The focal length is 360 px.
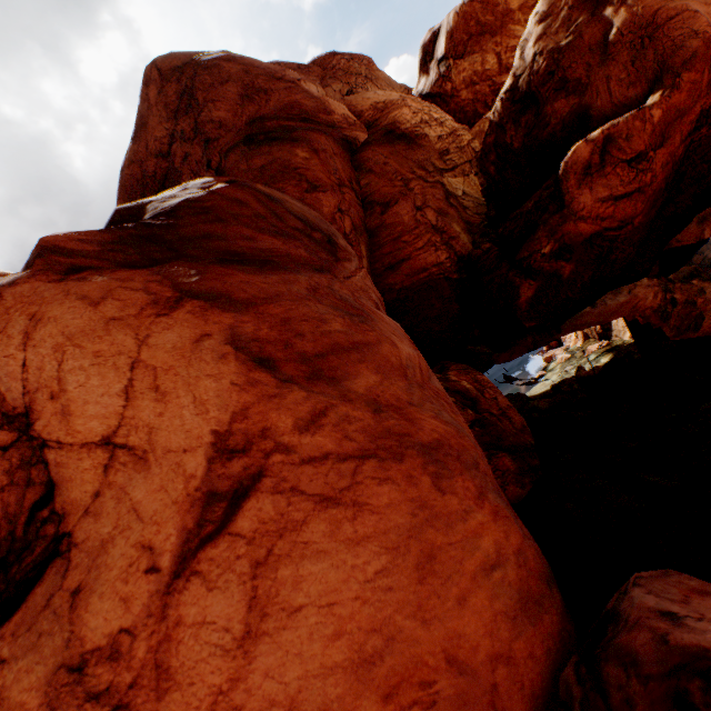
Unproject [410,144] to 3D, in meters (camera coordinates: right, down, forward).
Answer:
(3.40, -13.01, 21.97)

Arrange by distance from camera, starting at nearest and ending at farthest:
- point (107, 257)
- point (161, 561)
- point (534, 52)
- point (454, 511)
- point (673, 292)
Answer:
point (161, 561)
point (454, 511)
point (107, 257)
point (534, 52)
point (673, 292)

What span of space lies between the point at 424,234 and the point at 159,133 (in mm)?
20555

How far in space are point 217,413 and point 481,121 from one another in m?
28.7

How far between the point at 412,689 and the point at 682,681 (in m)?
3.80

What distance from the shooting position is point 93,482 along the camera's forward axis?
6.31 m

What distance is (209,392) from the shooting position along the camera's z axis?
6.73m

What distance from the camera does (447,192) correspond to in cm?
2142

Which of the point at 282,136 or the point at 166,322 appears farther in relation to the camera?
the point at 282,136

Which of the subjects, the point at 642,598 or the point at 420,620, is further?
the point at 642,598

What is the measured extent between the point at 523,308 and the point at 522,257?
2.50m

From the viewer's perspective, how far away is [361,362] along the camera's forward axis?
27.3 ft

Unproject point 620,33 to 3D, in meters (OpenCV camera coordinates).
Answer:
(9.35, -11.35, 12.55)

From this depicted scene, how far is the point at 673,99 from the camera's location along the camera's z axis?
1175cm

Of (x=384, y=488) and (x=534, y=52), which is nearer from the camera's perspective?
(x=384, y=488)

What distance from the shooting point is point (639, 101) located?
1270 cm

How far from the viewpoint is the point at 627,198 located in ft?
43.5

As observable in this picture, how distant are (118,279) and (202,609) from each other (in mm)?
6752

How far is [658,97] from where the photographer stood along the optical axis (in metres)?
11.9

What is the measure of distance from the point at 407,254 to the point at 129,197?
22.8m

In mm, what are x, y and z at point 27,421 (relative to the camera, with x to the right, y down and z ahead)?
(-6024, 1213, 6523)

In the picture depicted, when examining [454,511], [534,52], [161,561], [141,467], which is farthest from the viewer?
[534,52]

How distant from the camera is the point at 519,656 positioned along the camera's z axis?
20.6 ft
